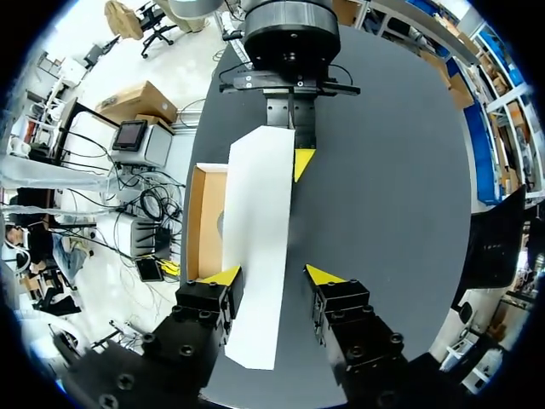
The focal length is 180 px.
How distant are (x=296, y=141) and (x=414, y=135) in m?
0.317

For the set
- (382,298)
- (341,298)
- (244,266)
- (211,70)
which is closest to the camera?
(341,298)

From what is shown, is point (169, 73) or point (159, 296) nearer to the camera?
point (159, 296)

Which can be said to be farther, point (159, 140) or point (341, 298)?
point (159, 140)

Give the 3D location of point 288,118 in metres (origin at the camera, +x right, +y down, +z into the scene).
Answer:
(0.013, -0.081, 0.156)

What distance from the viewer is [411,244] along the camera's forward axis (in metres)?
0.269

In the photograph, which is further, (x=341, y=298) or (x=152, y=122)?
(x=152, y=122)

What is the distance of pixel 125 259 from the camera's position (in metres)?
1.067

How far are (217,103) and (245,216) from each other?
0.286 metres

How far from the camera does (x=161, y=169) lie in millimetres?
969

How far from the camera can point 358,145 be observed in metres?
0.281

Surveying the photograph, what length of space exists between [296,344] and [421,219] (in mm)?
350

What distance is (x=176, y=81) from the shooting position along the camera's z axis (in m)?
1.130

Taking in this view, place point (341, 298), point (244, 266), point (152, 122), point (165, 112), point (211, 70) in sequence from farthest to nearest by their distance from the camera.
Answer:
point (211, 70), point (165, 112), point (152, 122), point (244, 266), point (341, 298)

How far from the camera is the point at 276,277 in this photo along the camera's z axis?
10.9 cm

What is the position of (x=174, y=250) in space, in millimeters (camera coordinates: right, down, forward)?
(-610, 282, 954)

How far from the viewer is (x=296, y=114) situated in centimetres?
15.4

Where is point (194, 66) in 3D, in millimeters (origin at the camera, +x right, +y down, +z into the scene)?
(-716, -1236, 1132)

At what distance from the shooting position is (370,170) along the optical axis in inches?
10.97

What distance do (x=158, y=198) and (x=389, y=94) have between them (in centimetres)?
118.6

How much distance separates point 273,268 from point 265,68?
16.2 cm

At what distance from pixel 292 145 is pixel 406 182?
0.929 feet

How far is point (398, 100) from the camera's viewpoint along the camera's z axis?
0.282m
